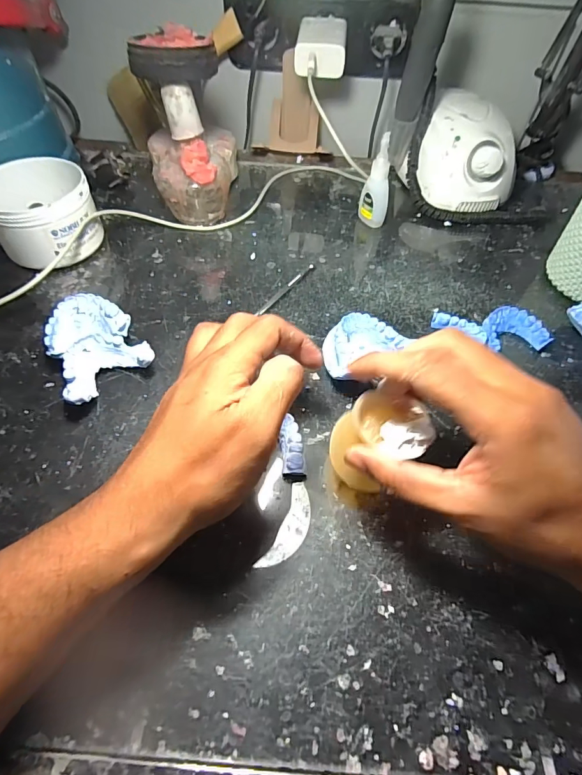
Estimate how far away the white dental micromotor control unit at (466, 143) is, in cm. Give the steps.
Edges: (466, 90), (466, 212)
Physical size ≈ 13.6 cm
Apparent size = 212 - 90 = 122 px
Focal length ≈ 410 px
Distance = focal length · physical size / apparent size = 410 · 13.6 / 122 = 45.7 cm
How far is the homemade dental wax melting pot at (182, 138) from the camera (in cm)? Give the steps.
Edges: (167, 27), (208, 225)
Physical size ≈ 19.6 cm
Apparent size = √((208 - 167)² + (225 - 27)²) = 202 px
Distance = focal length · physical size / apparent size = 410 · 19.6 / 202 = 39.8 cm
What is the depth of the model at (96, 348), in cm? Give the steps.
Edges: (62, 397), (149, 344)
Physical size ≈ 7.9 cm
Apparent size = √((149 - 62)² + (397 - 344)²) = 102 px
Distance = focal length · physical size / apparent size = 410 · 7.9 / 102 = 31.8 cm
